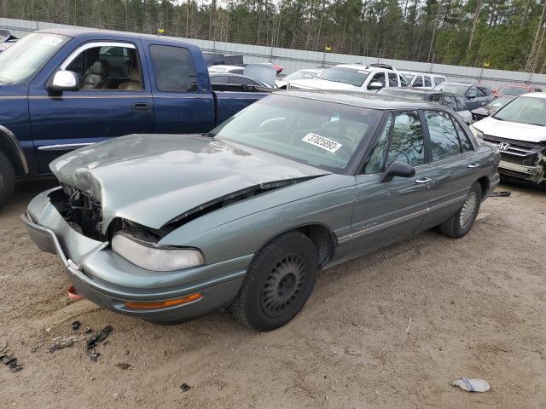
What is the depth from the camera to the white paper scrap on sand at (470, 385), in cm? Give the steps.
Edges: (450, 384), (490, 386)
Physical size parallel to the image plane ≈ 26.3 cm
Apparent size = √((490 - 450)² + (386 - 384)²) = 40 px
Focal length ≈ 440 px
Depth = focal length × physical size / apparent size = 440 × 26.3 / 40 = 289.3 cm
